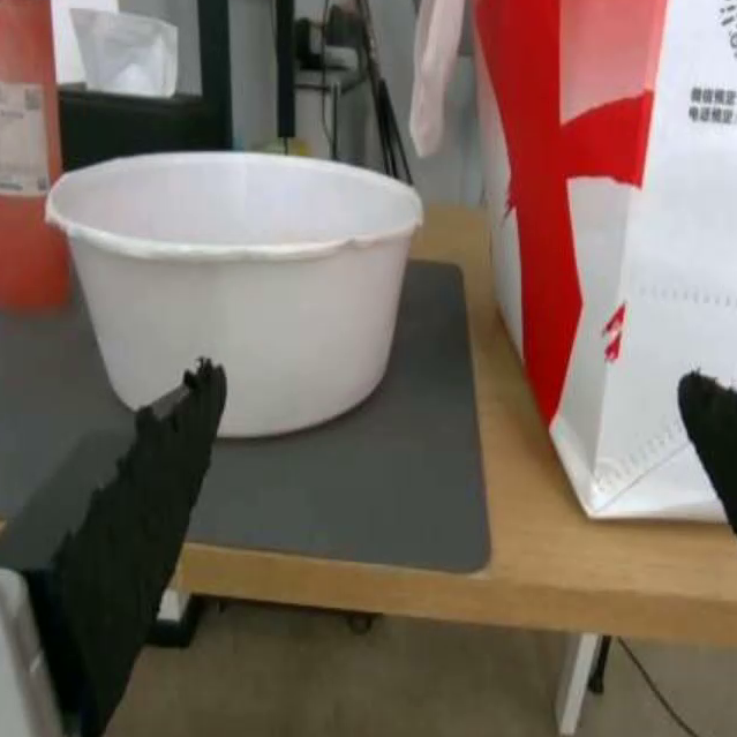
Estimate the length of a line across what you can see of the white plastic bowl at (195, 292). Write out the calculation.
Actual span ≈ 18.3 cm
Opposite edges: (83, 286), (397, 303)
Apparent span = √((397 − 83)² + (303 − 286)²) = 314 px
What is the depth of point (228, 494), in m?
0.303
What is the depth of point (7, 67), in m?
0.383
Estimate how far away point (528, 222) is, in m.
0.318
